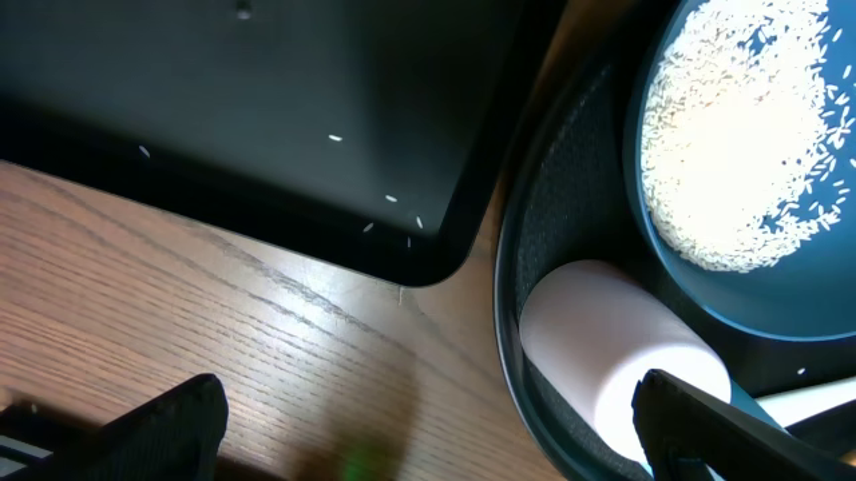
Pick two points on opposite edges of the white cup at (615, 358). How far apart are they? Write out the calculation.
Real span ≈ 6.2 cm
Endpoints: (570, 403), (668, 308)
Span in pixels = √((668 - 570)² + (403 - 308)²) = 136 px
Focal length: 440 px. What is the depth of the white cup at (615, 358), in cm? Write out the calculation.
Distance from the camera = focal length · real span / span in pixels = 440 · 6.2 / 136 = 20.1 cm
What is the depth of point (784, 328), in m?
0.212
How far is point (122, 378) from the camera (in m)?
0.246
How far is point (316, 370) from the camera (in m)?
0.254
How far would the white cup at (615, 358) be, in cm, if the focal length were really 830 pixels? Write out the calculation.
Distance from the camera = focal length · real span / span in pixels = 830 · 6.2 / 136 = 37.8 cm
